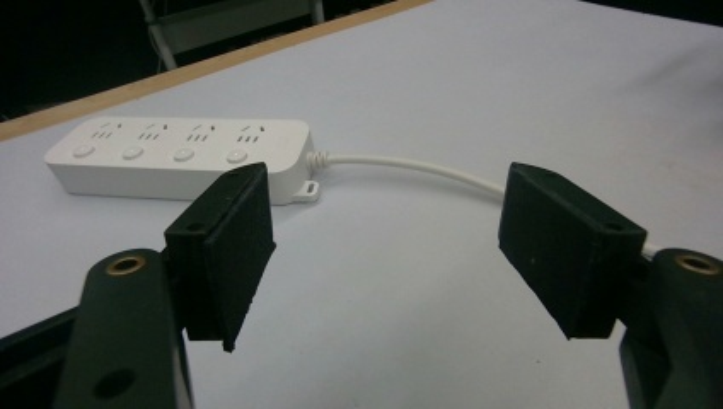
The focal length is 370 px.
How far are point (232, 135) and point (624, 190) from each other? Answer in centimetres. I get 29.2 centimetres.
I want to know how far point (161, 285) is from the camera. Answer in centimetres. Point (161, 285) sits about 6.7 centimetres away.
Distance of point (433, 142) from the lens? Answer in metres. 0.318 metres, roughly.
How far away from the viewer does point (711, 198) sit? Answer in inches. Estimated at 9.8 inches.
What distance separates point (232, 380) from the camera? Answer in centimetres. The camera is 18.1 centimetres from point (232, 380).
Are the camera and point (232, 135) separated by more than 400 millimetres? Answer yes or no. no
